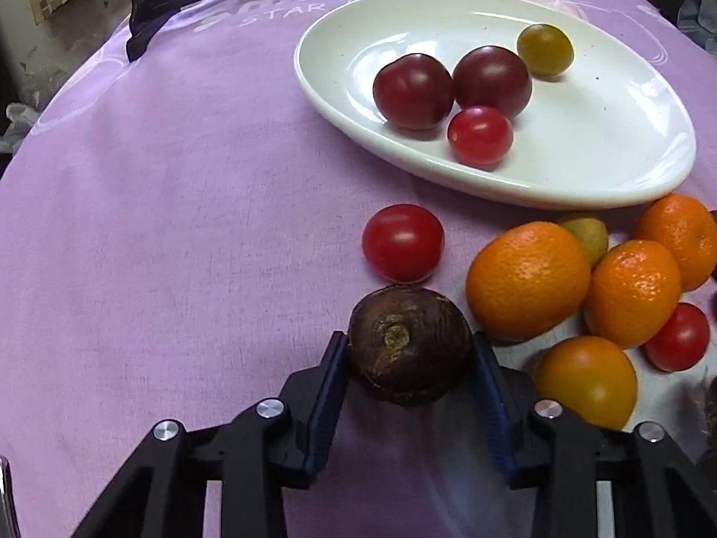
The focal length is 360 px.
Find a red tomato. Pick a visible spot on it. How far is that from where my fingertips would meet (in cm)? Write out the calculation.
Where the fingertips would meet: at (407, 346), depth ≈ 13.1 cm
Red tomato: at (403, 242), depth ≈ 12.4 cm
Ahead = object depth - fingertip depth = 12.4 - 13.1 = -0.7 cm
Right of the fingertips ≈ -0.1 cm
Down from the fingertips ≈ -3.9 cm
Straight-line distance = √(ahead² + right² + down²) = √((-0.7)² + (-0.1)² + (-3.9)²) = 4.0 cm
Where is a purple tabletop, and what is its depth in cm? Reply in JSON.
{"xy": [153, 221], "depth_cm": 15.4}
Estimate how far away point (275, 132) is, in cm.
18.8
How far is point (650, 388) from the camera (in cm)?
11.6
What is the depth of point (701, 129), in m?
0.215
